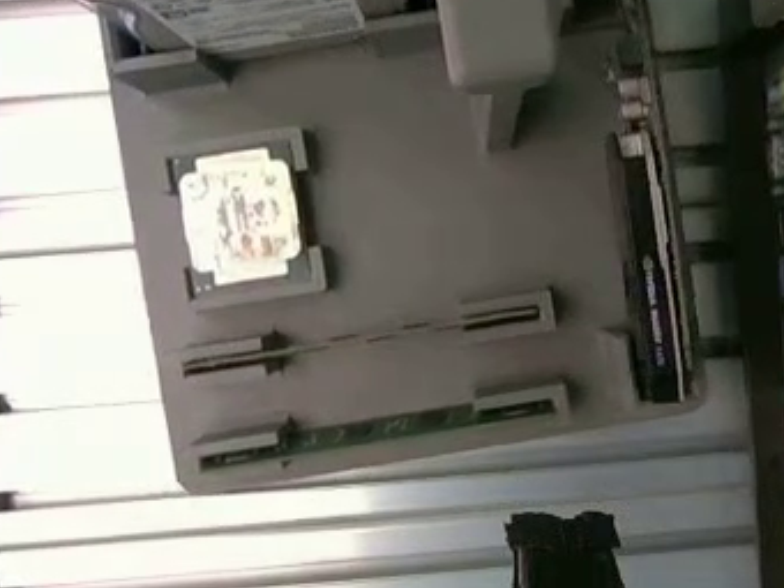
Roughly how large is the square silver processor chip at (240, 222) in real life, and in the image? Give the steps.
Actual size ≈ 4.9 cm
Edges: (230, 153), (249, 279)
Size in pixels = √((249 − 230)² + (279 − 153)²) = 127 px
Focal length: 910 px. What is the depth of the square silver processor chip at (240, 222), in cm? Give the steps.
Depth = focal length × actual size ÷ size in pixels = 910 × 4.9 ÷ 127 = 35.1 cm
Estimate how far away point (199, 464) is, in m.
0.34
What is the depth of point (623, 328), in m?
0.35
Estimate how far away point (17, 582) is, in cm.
37.1
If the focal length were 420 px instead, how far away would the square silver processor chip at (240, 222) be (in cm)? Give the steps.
Depth = focal length × actual size ÷ size in pixels = 420 × 4.9 ÷ 127 = 16.2 cm
